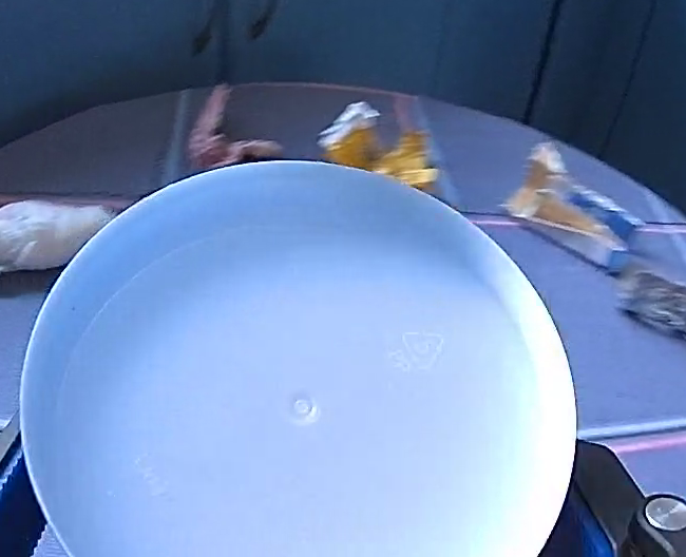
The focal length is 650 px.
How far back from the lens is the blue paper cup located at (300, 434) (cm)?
7.9 centimeters.
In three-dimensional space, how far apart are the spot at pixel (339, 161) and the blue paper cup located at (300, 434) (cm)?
32.0 centimeters.
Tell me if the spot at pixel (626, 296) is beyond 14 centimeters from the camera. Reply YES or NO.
YES.
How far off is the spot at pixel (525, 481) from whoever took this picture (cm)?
7.6 centimeters.
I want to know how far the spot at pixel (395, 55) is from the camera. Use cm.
74.9 centimeters.
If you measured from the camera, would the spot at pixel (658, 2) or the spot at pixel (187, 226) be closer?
The spot at pixel (187, 226).
